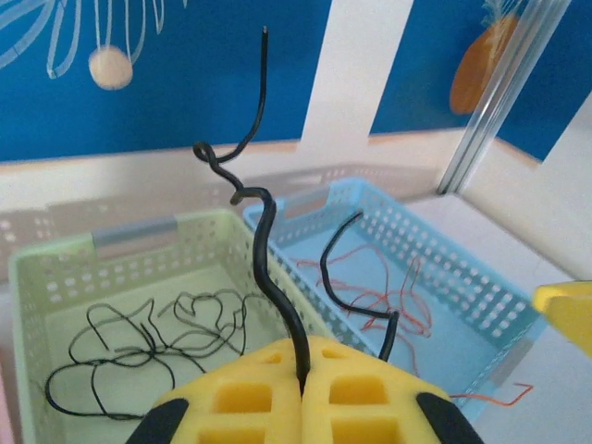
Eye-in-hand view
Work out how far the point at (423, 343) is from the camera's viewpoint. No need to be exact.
42 centimetres.

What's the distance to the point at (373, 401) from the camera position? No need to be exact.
7 centimetres.

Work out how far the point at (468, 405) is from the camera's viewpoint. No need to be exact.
28 centimetres.

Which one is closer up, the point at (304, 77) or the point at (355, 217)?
The point at (304, 77).

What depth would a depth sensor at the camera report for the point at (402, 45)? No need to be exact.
49 centimetres.

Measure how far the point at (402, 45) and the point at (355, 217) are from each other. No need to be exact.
24 centimetres.

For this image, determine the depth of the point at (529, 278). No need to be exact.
56 centimetres.

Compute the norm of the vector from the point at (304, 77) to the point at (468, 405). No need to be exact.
37 centimetres.

